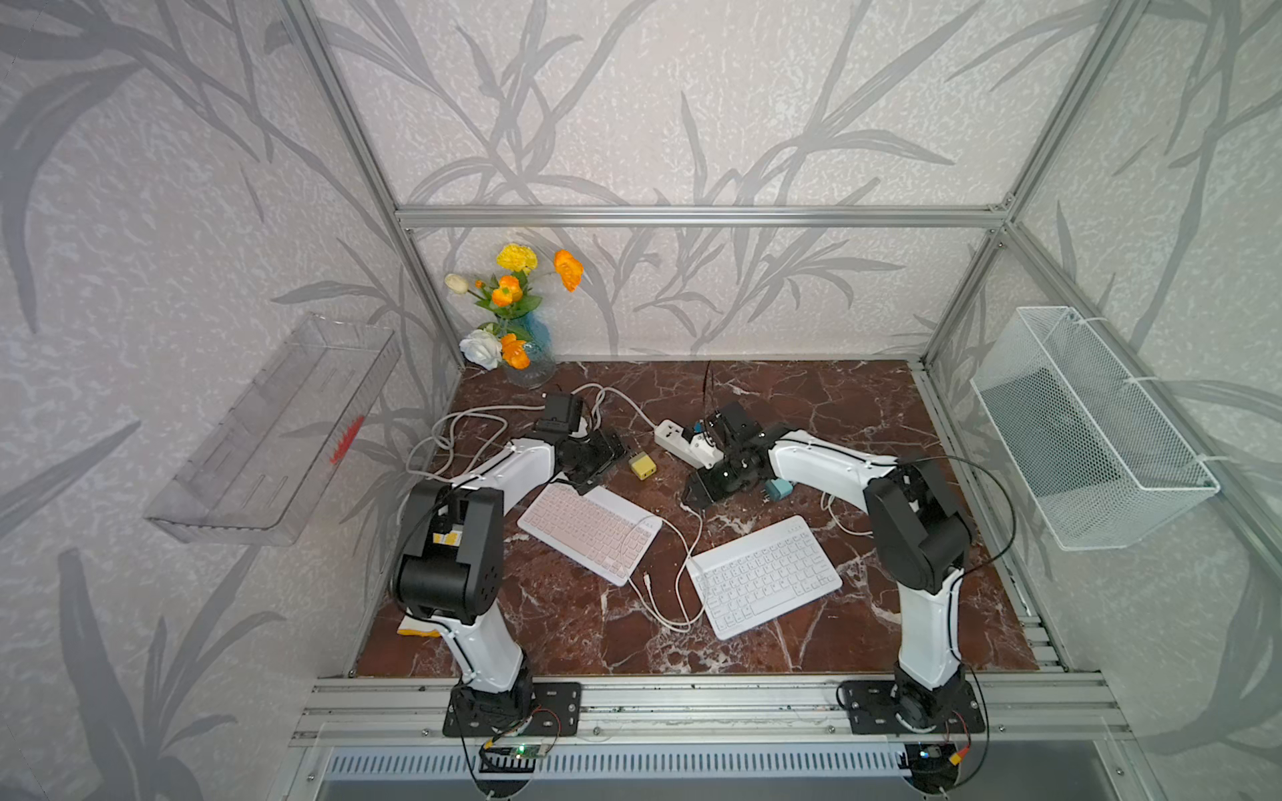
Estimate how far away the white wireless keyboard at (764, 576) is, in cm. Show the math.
Endpoints: (747, 536), (782, 615)
Actual size ≈ 14.7 cm
Size in pixels = sqrt((782 - 747)^2 + (615 - 536)^2) = 86 px
Focal length ≈ 490 px
Distance = focal length * actual size / size in pixels = 490 * 14.7 / 86 = 83.8 cm
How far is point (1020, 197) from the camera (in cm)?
92.2
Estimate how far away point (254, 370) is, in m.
0.672
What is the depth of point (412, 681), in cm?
78.7
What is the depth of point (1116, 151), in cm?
75.8
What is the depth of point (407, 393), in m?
1.051
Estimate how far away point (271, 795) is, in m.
0.689
